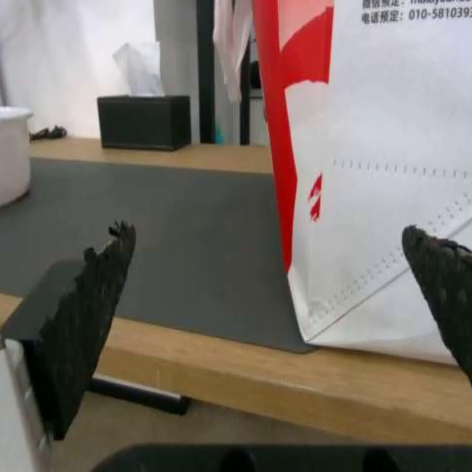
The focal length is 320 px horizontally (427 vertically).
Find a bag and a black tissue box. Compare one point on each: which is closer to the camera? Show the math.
Bag: pixel (412, 109), depth ≈ 19.1 cm
Black tissue box: pixel (134, 122), depth ≈ 79.0 cm
Depths: 19.1 < 79.0
Closer: bag
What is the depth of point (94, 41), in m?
0.897
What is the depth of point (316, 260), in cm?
23.5
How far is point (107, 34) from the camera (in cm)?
88.3
